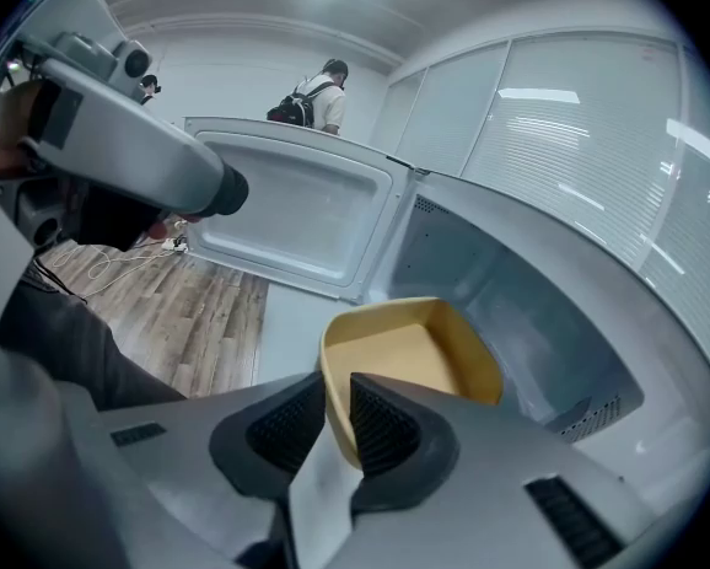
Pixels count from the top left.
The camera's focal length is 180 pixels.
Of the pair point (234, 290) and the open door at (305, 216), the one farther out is point (234, 290).
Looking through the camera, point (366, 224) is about two hundred fifty-seven millimetres away.
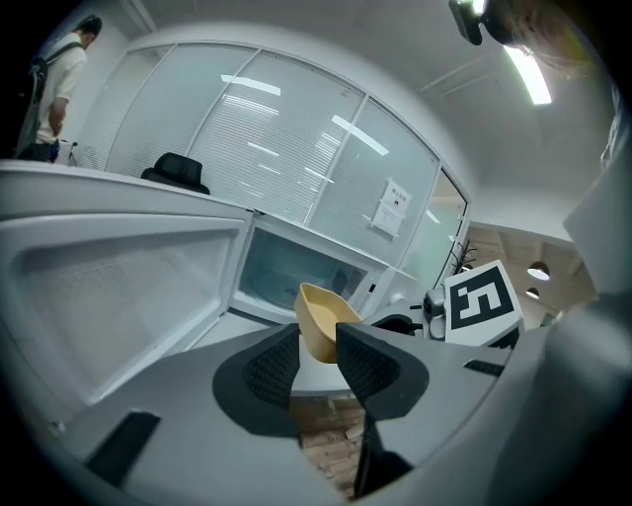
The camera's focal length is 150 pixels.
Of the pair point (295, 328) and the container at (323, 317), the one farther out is the container at (323, 317).
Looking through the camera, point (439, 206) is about one thousand four hundred twenty-eight millimetres away.
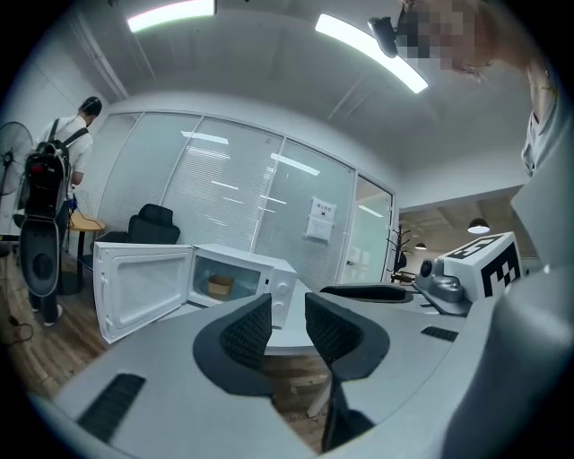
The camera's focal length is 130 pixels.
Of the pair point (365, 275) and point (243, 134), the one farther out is point (365, 275).
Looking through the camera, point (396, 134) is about one thousand eight hundred sixty-eight millimetres away.
